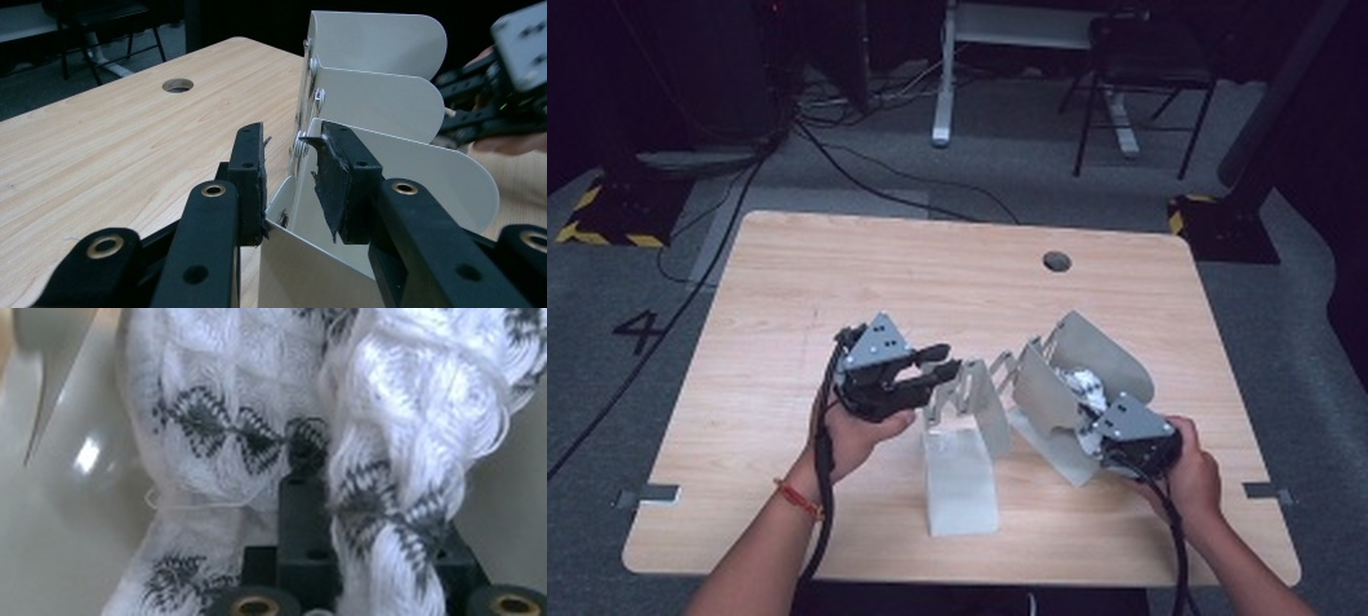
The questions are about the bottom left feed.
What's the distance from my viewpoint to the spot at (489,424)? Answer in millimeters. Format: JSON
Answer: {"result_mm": 77}
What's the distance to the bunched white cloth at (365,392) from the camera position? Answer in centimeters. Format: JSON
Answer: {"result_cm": 7.5}
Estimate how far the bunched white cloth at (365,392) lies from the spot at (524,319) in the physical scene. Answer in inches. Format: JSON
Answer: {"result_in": 0.9}
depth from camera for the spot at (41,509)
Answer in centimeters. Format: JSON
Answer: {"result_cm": 15.2}
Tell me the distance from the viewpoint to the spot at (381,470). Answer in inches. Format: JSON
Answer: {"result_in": 3.0}
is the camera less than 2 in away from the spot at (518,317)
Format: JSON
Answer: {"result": false}
